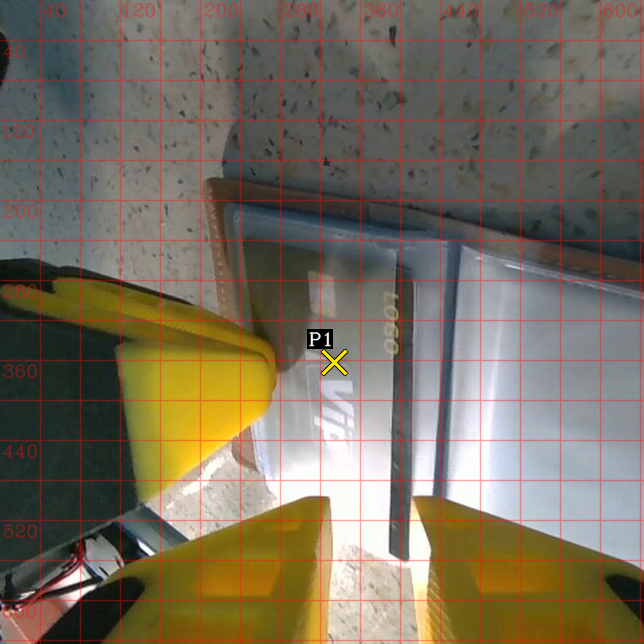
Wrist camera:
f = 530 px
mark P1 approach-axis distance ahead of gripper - 4.8 centimeters
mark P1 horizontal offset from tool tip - left by 0.9 centimeters
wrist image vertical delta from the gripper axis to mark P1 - up by 0.5 centimeters
